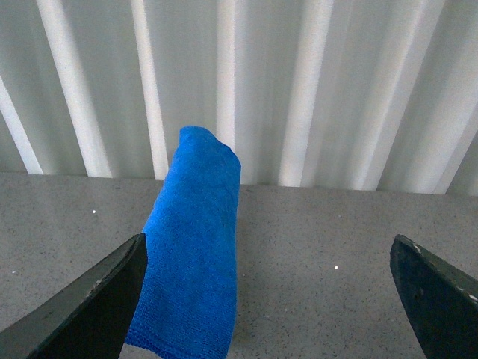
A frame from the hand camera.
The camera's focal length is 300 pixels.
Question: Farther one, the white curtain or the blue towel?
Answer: white curtain

